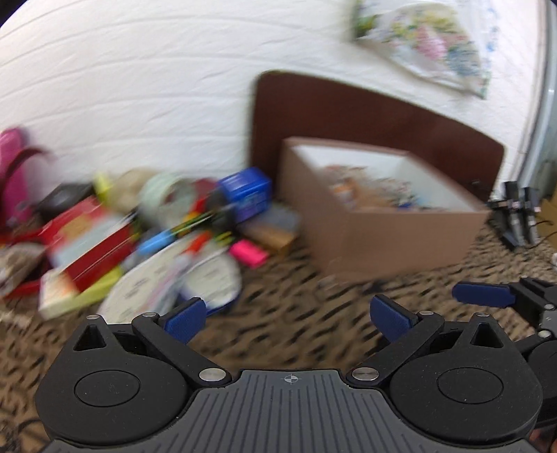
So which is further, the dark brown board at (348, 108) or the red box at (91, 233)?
Farther: the dark brown board
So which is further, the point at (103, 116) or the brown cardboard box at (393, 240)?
Farther: the point at (103, 116)
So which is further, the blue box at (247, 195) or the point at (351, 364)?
Farther: the blue box at (247, 195)
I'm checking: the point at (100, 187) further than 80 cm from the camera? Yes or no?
No.
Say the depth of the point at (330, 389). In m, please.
Around 0.055 m.
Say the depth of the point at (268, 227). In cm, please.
The camera is 38.4 cm from the point at (268, 227).
